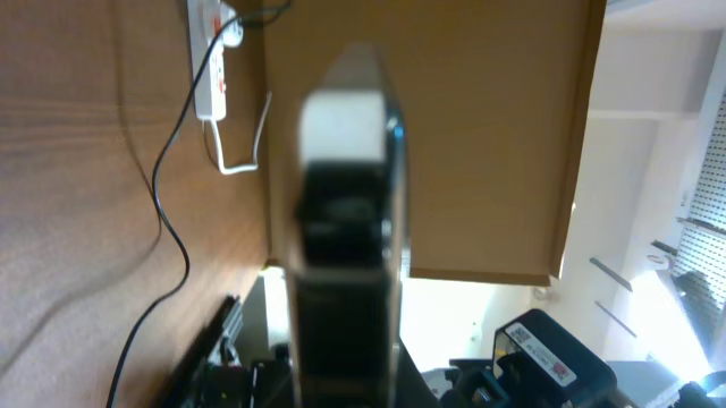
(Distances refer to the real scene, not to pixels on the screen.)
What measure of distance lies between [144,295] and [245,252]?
366 millimetres

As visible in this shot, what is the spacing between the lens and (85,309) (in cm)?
31.4

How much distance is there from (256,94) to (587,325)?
3142mm

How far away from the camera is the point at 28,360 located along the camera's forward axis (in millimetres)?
261

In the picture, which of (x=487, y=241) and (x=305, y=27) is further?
(x=487, y=241)

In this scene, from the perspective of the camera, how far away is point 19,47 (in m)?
0.249

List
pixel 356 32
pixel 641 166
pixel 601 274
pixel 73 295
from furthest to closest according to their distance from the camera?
1. pixel 601 274
2. pixel 641 166
3. pixel 356 32
4. pixel 73 295

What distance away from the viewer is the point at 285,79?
879 mm

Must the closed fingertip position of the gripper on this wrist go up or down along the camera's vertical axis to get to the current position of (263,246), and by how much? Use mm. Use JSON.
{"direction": "down", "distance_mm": 70}

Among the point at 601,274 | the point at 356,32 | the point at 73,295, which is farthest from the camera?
the point at 601,274

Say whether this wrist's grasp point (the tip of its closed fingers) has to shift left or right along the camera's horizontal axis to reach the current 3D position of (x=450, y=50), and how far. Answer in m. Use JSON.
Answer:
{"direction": "right", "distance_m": 0.201}

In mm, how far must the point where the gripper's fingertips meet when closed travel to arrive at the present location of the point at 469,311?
2966

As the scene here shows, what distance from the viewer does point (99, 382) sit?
33.3 centimetres

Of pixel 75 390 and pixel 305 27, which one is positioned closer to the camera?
pixel 75 390

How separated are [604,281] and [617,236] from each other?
37.3cm

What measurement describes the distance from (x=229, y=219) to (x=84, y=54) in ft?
1.288

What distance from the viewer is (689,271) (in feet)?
7.073

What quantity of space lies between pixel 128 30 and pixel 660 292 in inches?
119.34

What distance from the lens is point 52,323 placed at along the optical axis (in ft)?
0.916

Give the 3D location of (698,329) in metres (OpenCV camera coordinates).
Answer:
(1.941, 0.725, 2.118)

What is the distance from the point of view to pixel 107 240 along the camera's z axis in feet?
1.109

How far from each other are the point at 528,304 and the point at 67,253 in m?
3.042

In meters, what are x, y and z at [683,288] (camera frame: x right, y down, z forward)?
(1.939, 0.509, 2.210)

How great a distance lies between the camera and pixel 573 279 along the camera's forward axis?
277.1 centimetres

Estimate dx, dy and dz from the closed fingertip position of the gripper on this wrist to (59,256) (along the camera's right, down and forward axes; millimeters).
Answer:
(-236, 7, 189)

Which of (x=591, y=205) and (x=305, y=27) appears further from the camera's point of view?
(x=591, y=205)

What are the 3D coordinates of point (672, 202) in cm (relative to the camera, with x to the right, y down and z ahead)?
(193.1, -1.4, 228.2)
